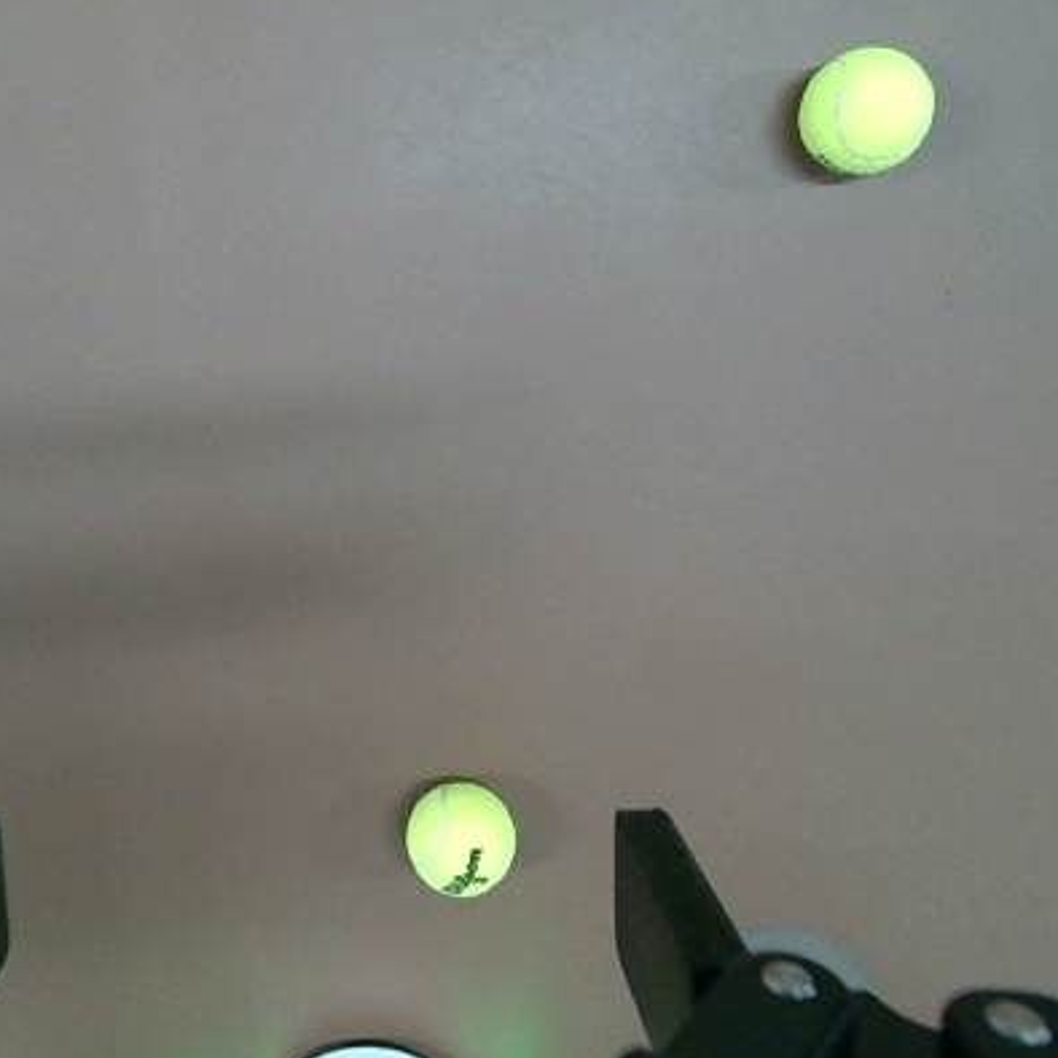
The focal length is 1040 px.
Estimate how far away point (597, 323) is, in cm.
61.8
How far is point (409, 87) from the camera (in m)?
0.594
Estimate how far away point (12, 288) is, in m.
0.624
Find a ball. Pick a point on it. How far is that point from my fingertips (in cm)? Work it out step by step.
Where the fingertips would meet: pixel (311, 828), depth ≈ 16.4 cm
Ball: pixel (866, 111), depth ≈ 53.7 cm
Forward = object depth − fingertip depth = 53.7 − 16.4 = 37.3 cm
Right of the fingertips ≈ 26.4 cm
Down from the fingertips ≈ -23.6 cm
Straight-line distance = √(forward² + right² + down²) = √(37.3² + 26.4² + (-23.6)²) = 51.4 cm
